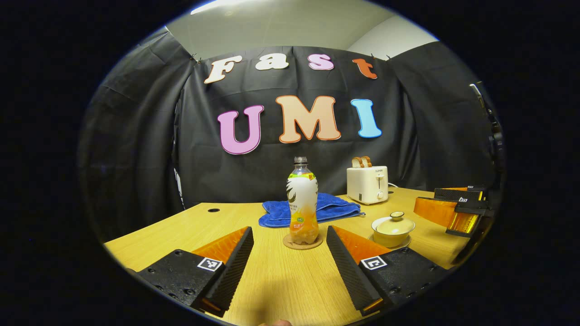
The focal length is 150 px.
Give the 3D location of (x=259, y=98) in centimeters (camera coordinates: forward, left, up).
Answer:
(77.3, 18.3, 45.3)

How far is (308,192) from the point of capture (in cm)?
27.5

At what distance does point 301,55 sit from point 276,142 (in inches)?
31.83

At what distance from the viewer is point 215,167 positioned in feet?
2.571

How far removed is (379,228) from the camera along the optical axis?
0.216 metres

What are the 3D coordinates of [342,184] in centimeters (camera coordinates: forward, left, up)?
(80.6, -30.4, -12.7)

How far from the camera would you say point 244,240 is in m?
0.110

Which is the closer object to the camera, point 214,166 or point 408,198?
point 408,198

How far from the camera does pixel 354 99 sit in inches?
31.60

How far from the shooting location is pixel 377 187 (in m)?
0.518

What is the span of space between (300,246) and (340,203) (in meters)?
0.275

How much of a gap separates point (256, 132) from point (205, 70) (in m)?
0.791

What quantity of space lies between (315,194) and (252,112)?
27.75 inches

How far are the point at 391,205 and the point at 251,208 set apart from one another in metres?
0.627

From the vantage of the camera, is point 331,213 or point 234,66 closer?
point 331,213

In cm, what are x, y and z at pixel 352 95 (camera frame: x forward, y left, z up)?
(80.3, -41.7, 52.9)

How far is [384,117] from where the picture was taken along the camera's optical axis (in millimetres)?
797

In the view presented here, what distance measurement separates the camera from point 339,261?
9.1 centimetres

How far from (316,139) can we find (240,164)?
470mm

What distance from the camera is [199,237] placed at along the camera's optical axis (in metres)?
0.309

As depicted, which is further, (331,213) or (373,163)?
(373,163)
